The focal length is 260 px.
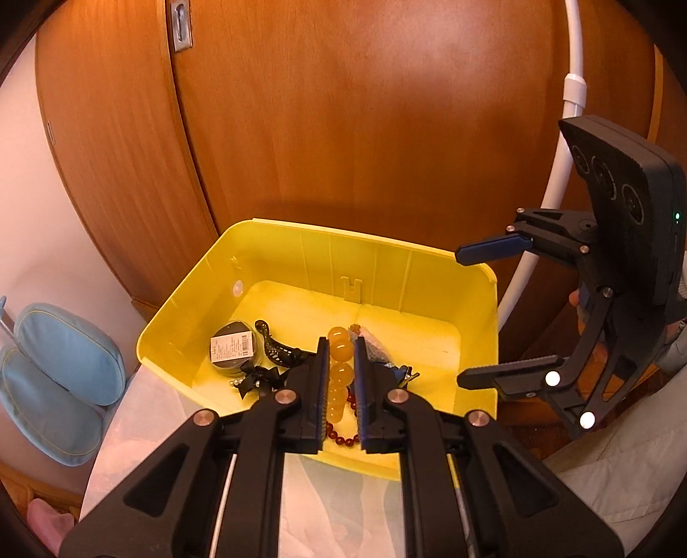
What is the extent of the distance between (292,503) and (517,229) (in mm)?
331

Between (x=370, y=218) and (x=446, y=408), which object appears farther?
(x=370, y=218)

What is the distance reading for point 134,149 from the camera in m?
0.338

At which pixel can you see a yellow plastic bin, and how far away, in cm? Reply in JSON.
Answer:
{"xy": [180, 317], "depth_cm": 26.7}

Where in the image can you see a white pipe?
[571,107]

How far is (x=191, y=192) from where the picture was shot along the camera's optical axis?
391mm

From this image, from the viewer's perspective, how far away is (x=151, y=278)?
692mm

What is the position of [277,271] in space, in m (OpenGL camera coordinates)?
(-0.098, 0.016, -0.395)

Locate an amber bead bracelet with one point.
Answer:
(341,374)

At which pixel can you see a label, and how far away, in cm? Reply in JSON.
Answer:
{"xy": [232, 344], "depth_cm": 31.0}

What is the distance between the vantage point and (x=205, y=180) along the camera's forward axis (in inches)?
15.87

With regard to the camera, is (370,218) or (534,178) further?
(370,218)

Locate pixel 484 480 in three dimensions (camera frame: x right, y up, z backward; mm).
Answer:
(35, -49, -43)

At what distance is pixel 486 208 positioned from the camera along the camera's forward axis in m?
0.311

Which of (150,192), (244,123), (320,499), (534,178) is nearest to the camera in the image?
(320,499)

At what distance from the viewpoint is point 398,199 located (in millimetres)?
344

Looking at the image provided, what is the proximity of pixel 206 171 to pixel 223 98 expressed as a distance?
0.141 metres

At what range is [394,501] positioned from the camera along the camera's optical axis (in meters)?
0.200

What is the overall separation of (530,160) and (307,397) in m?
0.352

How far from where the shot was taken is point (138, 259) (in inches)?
24.96

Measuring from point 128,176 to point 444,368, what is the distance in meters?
0.686
